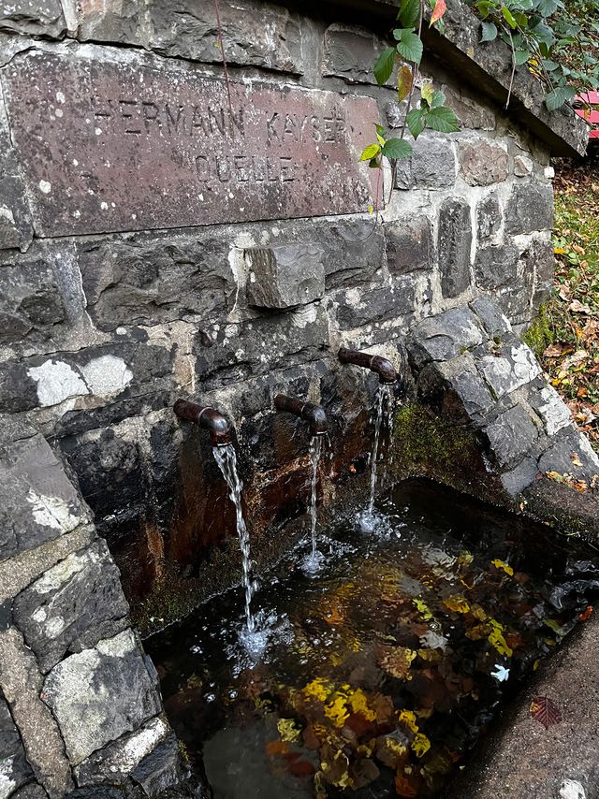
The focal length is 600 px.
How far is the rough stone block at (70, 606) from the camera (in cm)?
129.1
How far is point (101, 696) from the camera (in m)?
1.27
